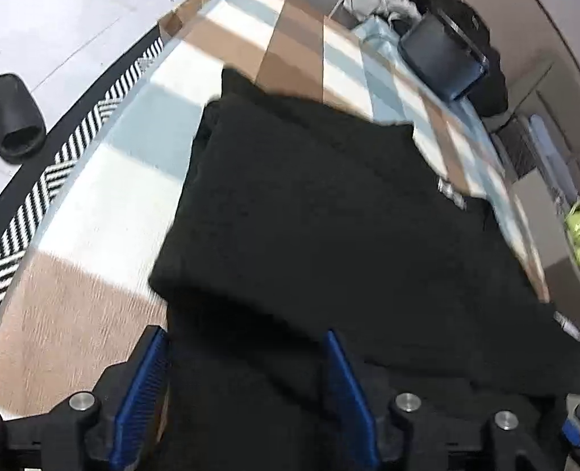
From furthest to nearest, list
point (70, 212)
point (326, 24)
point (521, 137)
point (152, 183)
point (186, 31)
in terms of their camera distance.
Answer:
point (521, 137) → point (326, 24) → point (186, 31) → point (152, 183) → point (70, 212)

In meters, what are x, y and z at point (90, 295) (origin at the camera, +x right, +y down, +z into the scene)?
(-0.091, 0.028, 0.140)

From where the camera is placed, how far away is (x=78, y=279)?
0.140 m

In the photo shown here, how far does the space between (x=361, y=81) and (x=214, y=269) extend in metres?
0.409

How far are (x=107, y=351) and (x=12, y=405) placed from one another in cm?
5.2

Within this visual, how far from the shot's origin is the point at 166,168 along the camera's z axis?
0.200 metres

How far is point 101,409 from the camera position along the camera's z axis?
65mm

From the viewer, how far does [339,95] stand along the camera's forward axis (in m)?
0.386

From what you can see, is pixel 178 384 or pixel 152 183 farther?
pixel 152 183

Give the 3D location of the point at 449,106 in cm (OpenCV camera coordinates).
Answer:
(58.9, -46.5, 111.9)

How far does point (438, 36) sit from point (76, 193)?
46.27 inches

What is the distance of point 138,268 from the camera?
0.162 metres

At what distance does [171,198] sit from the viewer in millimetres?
193

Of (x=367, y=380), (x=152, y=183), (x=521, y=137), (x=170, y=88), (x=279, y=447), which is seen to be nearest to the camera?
(x=367, y=380)

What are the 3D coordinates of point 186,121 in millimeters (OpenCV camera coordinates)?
(-71, -81, 229)

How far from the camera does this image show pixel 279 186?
0.579ft

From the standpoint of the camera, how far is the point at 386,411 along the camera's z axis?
0.073m

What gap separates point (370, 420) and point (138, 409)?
57 millimetres

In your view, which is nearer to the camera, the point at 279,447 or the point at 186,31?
the point at 279,447

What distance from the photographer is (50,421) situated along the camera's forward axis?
54 mm

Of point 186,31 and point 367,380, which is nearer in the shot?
point 367,380

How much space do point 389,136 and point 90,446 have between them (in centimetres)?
33.0
